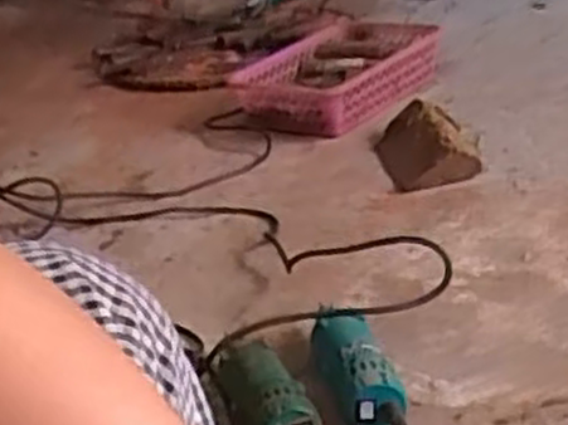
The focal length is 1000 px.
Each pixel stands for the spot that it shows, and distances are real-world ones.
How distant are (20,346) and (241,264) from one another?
883mm

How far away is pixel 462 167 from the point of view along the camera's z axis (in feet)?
4.458

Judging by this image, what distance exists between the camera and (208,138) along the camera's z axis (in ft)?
5.565

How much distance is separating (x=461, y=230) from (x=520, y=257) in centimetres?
12.2

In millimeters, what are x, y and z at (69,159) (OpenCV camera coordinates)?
(-354, -87, 1649)

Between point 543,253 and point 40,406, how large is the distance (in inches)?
35.85

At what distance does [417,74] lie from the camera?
1809mm

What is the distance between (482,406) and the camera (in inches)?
32.12

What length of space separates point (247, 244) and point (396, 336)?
351 millimetres

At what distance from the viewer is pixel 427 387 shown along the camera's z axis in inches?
34.55

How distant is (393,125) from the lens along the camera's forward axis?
1.540 metres

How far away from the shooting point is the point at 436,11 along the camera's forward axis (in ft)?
7.970

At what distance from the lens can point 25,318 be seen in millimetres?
296

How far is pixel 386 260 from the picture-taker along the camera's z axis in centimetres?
109.8

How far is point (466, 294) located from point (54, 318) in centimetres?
77.7

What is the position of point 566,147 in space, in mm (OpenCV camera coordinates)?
(395, -89, 1422)

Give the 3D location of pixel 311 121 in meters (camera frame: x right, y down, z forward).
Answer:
(0.044, -0.146, 1.640)

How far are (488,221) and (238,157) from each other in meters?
0.504
